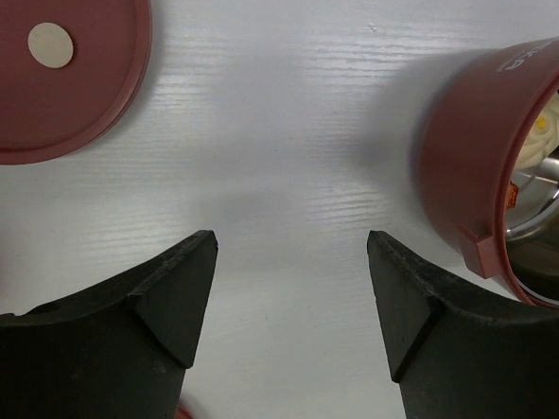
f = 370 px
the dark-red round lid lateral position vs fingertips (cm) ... 11.9 to the left
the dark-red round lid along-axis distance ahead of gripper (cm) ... 8.0
